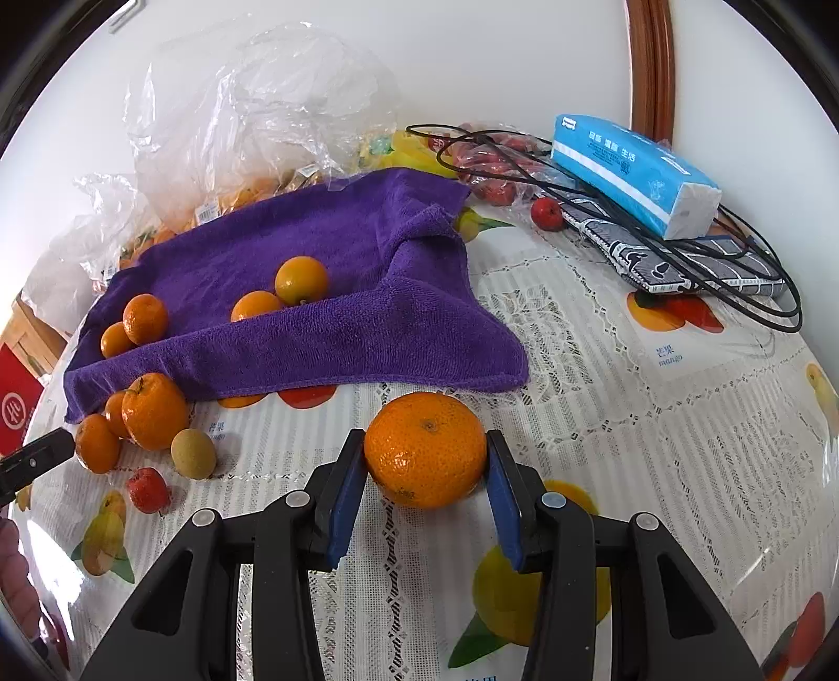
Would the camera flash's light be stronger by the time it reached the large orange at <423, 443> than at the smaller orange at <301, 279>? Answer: yes
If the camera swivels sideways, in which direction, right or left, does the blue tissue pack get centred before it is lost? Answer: right
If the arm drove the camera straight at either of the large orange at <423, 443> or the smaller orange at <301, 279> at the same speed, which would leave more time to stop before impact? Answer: the smaller orange
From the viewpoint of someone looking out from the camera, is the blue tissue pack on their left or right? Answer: right
